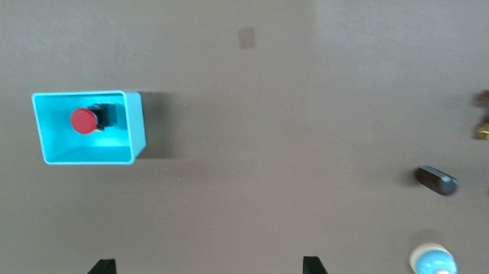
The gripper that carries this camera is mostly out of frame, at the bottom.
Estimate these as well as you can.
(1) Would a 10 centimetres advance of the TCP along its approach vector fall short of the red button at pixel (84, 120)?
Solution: Yes.
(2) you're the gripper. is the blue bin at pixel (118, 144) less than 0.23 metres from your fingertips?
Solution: No.
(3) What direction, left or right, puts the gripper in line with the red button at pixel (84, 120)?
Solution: Left.
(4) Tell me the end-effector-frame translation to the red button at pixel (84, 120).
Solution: 20.0 centimetres to the left / 7.4 centimetres up / 29.0 centimetres forward.
